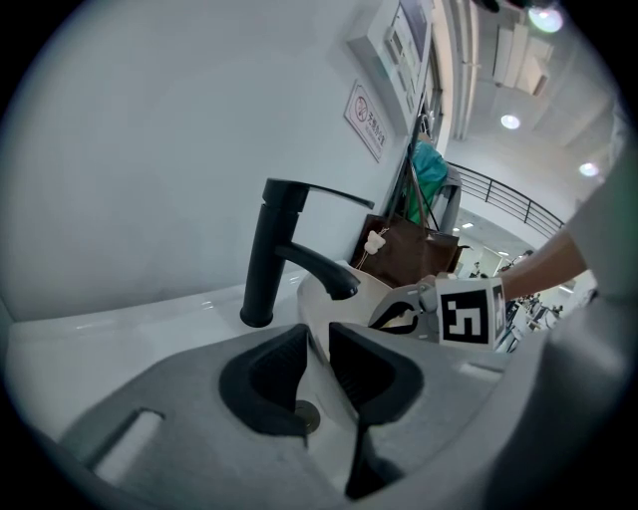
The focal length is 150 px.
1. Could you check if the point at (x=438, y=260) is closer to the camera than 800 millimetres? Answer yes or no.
Yes
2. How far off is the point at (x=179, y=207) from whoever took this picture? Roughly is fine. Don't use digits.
One hundred thirty-eight millimetres
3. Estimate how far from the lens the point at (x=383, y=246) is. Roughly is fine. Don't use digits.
Five hundred fourteen millimetres
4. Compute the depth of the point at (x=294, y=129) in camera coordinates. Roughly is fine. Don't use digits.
Two hundred four millimetres
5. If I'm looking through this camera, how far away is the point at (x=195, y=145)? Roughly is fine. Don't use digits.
One hundred twenty-one millimetres
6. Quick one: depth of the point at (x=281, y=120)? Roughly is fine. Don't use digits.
One hundred eighty millimetres
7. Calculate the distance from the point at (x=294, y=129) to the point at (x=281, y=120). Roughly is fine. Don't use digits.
Twenty-nine millimetres
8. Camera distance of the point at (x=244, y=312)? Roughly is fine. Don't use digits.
One hundred sixty-eight millimetres
